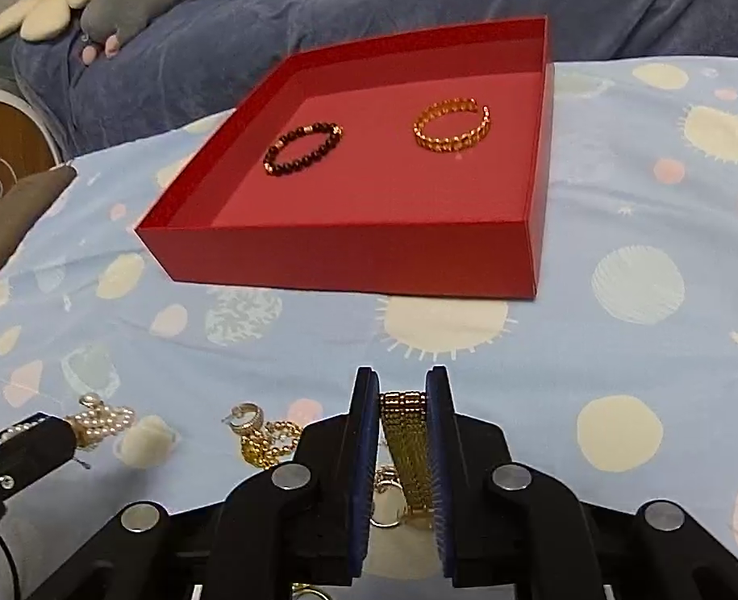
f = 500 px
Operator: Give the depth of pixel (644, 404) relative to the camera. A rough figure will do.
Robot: ~0.17 m
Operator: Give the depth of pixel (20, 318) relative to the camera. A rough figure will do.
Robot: ~0.36 m
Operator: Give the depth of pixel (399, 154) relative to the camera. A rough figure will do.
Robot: ~0.34 m
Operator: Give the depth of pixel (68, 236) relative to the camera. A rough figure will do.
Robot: ~0.43 m
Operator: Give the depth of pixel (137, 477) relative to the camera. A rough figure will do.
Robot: ~0.23 m
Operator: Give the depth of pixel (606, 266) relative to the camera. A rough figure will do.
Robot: ~0.22 m
